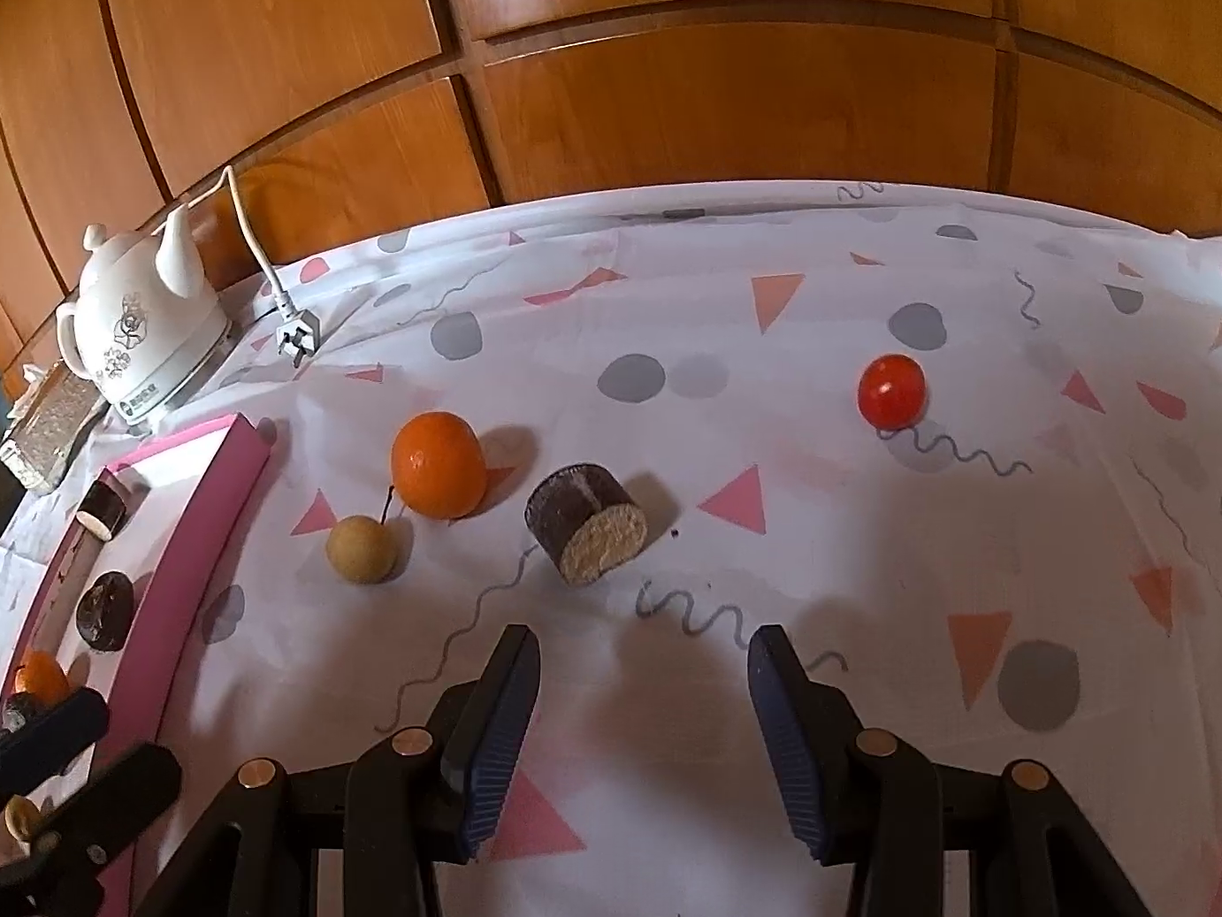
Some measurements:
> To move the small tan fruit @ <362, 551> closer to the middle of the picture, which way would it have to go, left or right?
right
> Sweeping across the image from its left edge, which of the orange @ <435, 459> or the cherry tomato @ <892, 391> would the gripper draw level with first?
the orange
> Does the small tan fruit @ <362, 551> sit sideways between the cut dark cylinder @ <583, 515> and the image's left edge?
yes
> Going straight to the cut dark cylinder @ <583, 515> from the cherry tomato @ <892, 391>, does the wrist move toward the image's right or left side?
left
